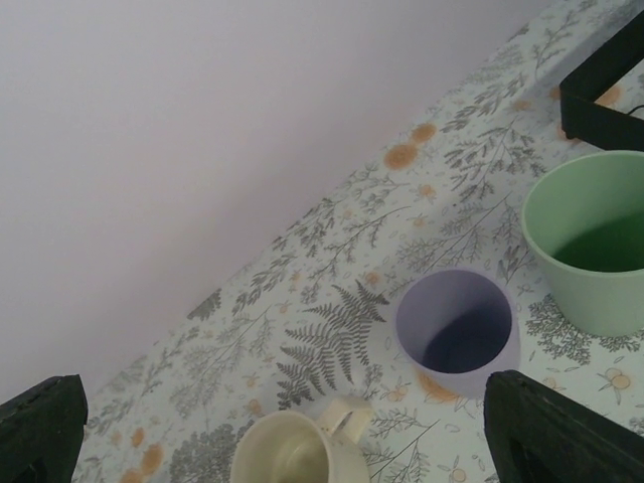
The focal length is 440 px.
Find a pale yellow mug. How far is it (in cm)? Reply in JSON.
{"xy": [294, 448], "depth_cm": 39.8}
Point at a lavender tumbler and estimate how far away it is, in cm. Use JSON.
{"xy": [457, 319], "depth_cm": 34.8}
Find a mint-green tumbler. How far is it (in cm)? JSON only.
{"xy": [611, 206], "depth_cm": 29.4}
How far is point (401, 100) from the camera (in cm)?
52.2
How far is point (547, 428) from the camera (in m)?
0.07
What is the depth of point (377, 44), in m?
0.47
